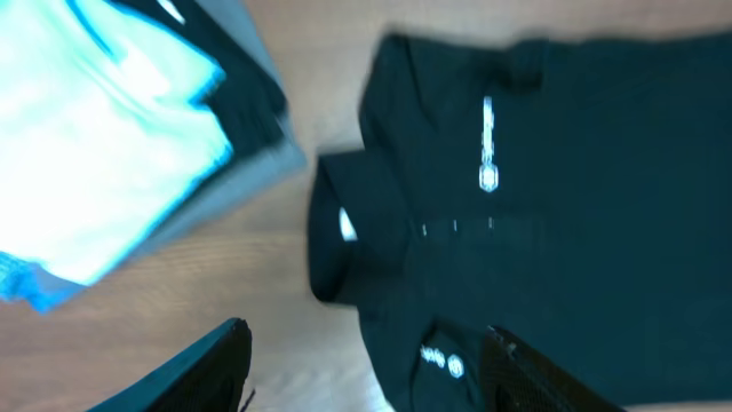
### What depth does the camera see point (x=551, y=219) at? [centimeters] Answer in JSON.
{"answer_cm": 43}

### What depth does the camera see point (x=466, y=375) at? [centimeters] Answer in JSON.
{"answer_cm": 43}

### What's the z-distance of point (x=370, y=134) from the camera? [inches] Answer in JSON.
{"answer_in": 17}

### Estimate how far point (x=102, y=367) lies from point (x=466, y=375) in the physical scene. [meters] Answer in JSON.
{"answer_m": 0.42}

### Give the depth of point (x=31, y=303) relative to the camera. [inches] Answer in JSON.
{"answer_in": 16}

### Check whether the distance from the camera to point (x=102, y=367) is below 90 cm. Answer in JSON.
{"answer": true}

